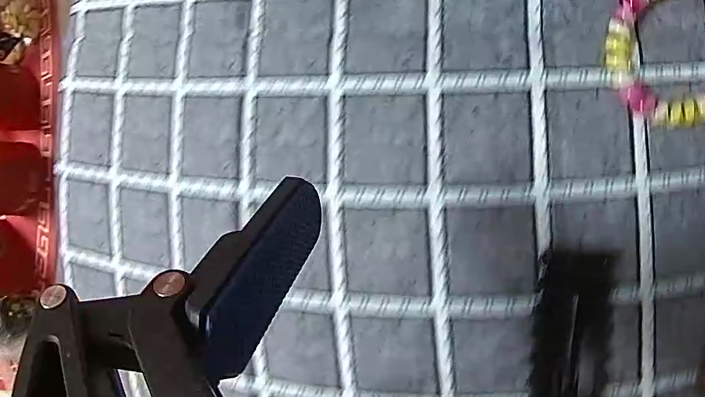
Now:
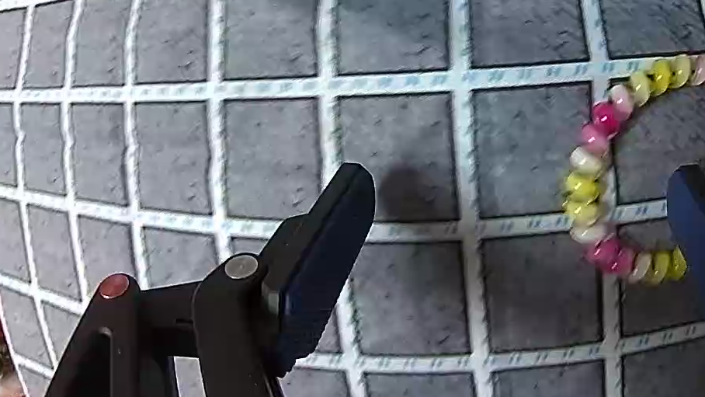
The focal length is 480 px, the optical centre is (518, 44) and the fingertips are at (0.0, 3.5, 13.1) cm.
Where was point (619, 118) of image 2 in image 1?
[640, 6]
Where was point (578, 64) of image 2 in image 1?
out of view
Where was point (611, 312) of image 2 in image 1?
[640, 150]
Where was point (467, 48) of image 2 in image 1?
out of view
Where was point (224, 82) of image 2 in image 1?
out of view
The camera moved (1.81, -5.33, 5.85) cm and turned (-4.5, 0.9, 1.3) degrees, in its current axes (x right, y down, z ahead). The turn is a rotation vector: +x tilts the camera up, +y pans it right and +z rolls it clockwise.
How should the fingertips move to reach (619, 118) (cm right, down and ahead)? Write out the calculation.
Same point in image 1: (640, 6)
Lens distortion: small
Without the rotation = (640, 6) rotated by (4.5, -0.9, -1.3) degrees = (632, -35)
Shift in y = -35 − 118 = -153 px
Pixels from centre = -35 − 44 = -79 px
Depth = (focal length × move down − pixels from centre × move ahead) ÷ shift = (480 × (-5.33) − (-79) × 5.85) ÷ (-153) = (-2558.4 − (-462.15)) ÷ (-153) = -2096.25 ÷ (-153) = 13.7 cm
Right of the camera = (x − centre x) × depth ÷ focal length = (619 − 518) × 13.7 ÷ 480 = 2.9 cm
Down from the camera = (y − centre y) × depth ÷ focal length = (118 − 44) × 13.7 ÷ 480 = 2.1 cm
Offset = (right, down, depth) − fingertips = (2.9, 2.1, 13.7) − (0.0, 3.5, 13.1) = (2.9, -1.4, 0.6) cm
Between the fingers? maybe
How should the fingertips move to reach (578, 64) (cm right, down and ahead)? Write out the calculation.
Same point in image 1: out of view, so can't triangulate
Depth by eye ≈ 13.8 cm
Right of the camera = (x − centre x) × depth ÷ focal length = (578 − 518) × 13.8 ÷ 480 = 1.7 cm
Down from the camera = (y − centre y) × depth ÷ focal length = (64 − 44) × 13.8 ÷ 480 = 0.6 cm
Offset = (right, down, depth) − fingertips = (1.7, 0.6, 13.8) − (0.0, 3.5, 13.1) = (1.7, -2.9, 0.7) cm
Between the fingers? no
